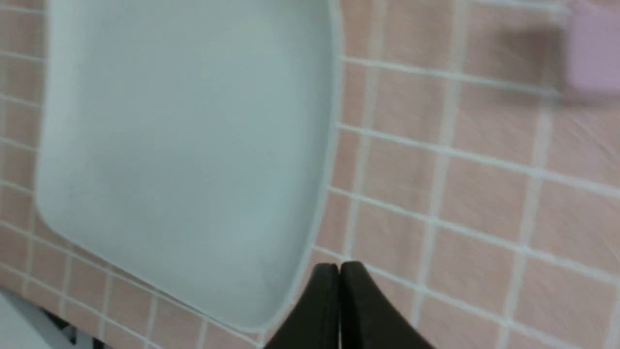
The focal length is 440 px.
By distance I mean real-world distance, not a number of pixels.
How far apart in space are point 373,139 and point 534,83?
0.318ft

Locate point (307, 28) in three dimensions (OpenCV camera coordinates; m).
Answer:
(-0.008, -0.101, 0.288)

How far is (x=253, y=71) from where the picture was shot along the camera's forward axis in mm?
309

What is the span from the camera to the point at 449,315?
269 mm

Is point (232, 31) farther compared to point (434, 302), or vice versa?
point (232, 31)

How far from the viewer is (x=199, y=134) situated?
33.3 cm

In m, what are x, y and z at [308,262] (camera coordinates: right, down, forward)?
(-0.008, 0.055, 0.301)

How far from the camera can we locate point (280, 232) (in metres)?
0.308

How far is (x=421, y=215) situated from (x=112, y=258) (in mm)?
254

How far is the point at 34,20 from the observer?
418 mm

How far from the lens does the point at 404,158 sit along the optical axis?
0.906 feet

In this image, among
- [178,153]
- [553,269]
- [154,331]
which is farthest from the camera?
[154,331]

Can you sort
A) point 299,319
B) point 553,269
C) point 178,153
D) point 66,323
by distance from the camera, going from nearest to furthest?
point 299,319 → point 553,269 → point 178,153 → point 66,323

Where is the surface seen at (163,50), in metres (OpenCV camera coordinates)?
(-0.120, -0.102, 0.341)

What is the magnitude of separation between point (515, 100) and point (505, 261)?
0.304ft

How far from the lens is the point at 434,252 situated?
27.1 centimetres

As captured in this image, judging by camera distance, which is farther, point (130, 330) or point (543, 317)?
point (130, 330)

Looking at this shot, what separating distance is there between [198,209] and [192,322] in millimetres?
93

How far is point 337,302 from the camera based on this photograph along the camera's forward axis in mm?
97

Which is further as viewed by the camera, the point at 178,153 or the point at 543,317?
the point at 178,153

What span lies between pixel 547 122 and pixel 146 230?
300 mm

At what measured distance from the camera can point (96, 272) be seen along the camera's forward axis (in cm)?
39.9

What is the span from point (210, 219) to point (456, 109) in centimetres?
19.3
